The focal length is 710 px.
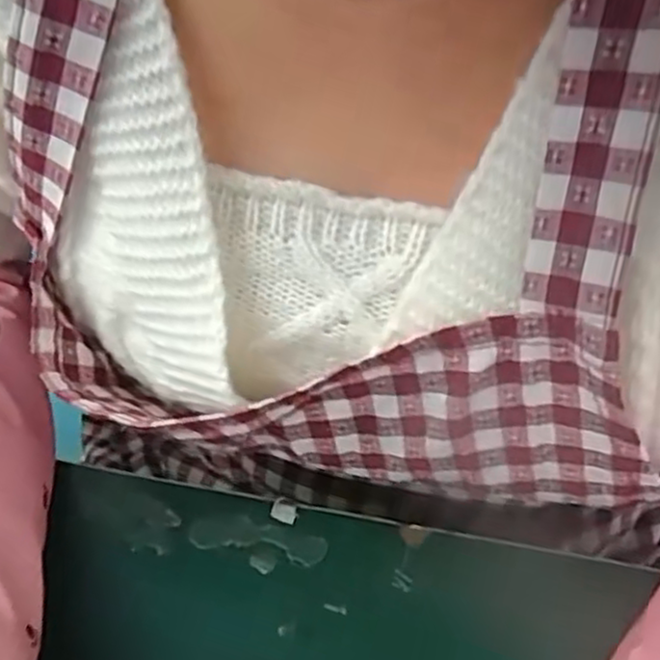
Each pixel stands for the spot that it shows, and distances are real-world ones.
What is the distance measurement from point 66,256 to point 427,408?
134 mm

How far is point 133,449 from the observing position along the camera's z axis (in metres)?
0.434

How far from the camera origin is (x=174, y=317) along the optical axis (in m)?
0.230

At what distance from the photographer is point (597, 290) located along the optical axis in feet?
0.599

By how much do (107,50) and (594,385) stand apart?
163 mm

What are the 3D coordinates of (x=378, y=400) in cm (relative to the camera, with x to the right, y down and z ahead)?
(1.6, 2.3, 23.1)

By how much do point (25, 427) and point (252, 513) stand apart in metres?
0.091

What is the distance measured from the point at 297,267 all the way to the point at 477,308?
0.057m

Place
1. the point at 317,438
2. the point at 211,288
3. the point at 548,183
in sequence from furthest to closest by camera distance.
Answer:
the point at 317,438, the point at 211,288, the point at 548,183

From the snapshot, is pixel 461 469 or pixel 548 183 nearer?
pixel 548 183

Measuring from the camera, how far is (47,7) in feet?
0.616

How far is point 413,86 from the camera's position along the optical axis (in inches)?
7.71

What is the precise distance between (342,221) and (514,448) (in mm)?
91

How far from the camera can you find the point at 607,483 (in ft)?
0.751

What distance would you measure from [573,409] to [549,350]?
23 mm

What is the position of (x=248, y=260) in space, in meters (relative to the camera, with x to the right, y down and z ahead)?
(-0.026, -0.022, 0.228)

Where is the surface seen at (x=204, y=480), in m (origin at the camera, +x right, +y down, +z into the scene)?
(-0.062, 0.075, 0.355)

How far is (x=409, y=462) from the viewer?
0.242m

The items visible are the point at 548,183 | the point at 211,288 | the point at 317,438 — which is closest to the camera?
the point at 548,183

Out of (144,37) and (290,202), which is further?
(290,202)

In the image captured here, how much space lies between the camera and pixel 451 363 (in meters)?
0.213

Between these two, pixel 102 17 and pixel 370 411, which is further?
pixel 370 411

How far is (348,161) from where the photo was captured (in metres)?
0.212
